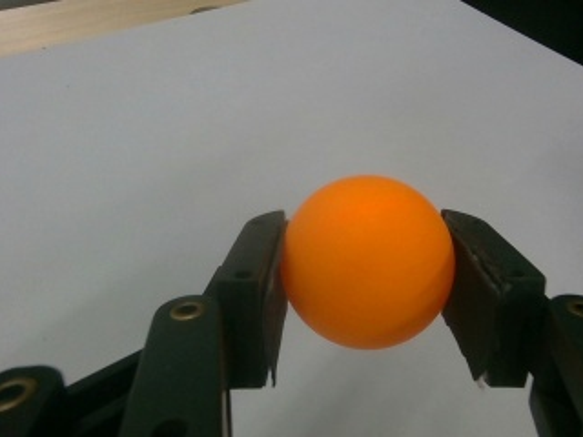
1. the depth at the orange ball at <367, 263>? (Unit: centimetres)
Depth: 6.7 cm.
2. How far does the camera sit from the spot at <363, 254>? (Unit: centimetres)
6.7 cm, roughly.
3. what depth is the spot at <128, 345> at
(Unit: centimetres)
I'd say 16.9 cm.
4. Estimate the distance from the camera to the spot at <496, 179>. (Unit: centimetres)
25.8 cm.
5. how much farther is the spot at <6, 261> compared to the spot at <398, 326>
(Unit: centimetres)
It's 10.9 cm farther away.
